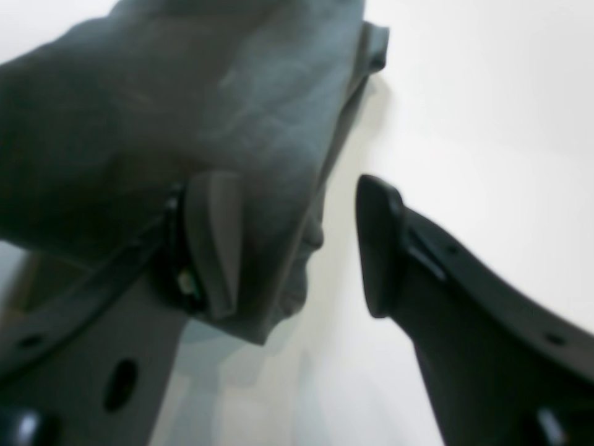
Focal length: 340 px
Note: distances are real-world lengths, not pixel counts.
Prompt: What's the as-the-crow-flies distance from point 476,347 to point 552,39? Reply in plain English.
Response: A straight line from point 476,347 to point 552,39 would be 33.5 centimetres long.

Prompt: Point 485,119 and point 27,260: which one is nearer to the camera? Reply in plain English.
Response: For point 485,119 versus point 27,260, closer to the camera is point 27,260.

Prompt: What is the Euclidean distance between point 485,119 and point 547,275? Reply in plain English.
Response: Point 485,119 and point 547,275 are 11.6 centimetres apart.

